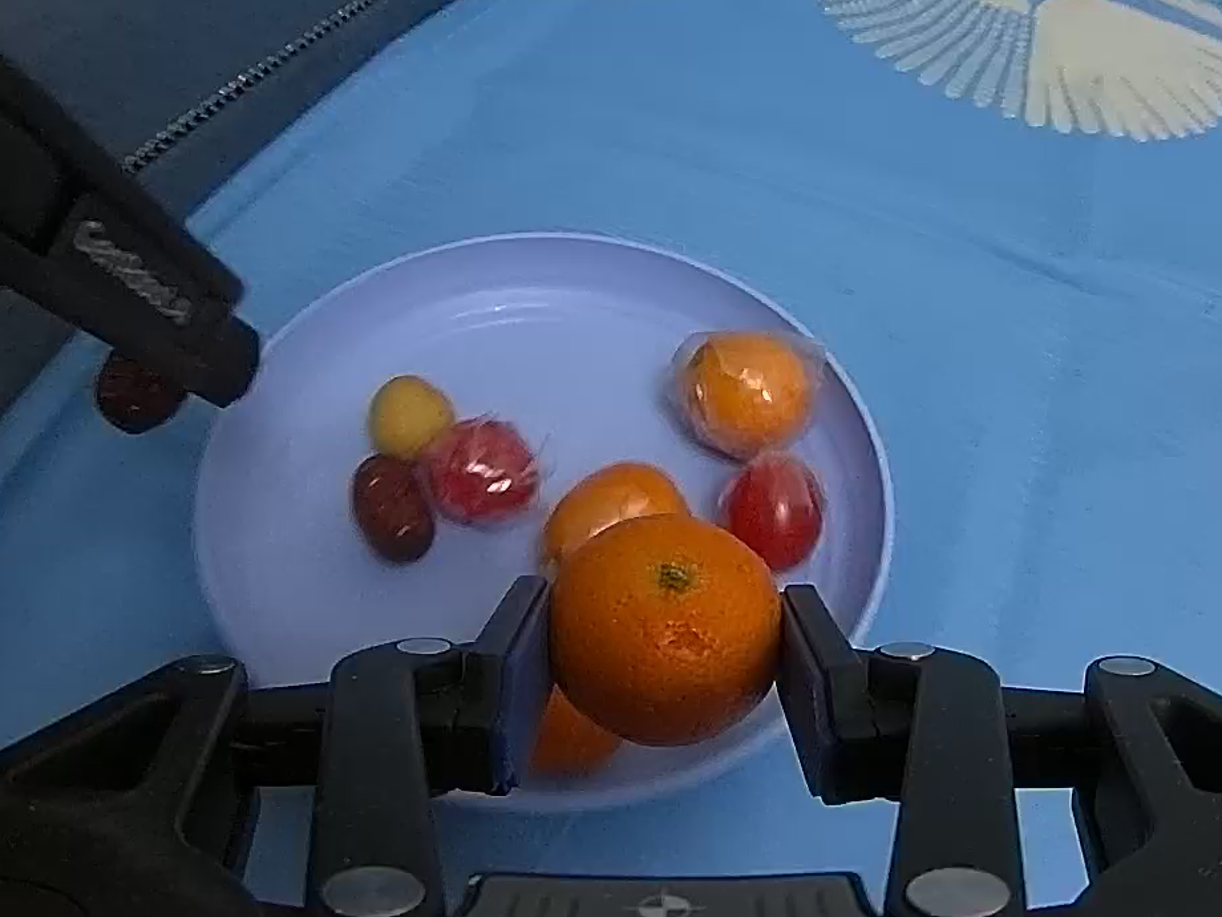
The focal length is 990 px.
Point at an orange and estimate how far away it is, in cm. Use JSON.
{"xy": [667, 630], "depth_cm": 12.5}
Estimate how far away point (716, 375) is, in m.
0.29
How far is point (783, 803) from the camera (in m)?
0.24
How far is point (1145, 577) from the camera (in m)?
0.29
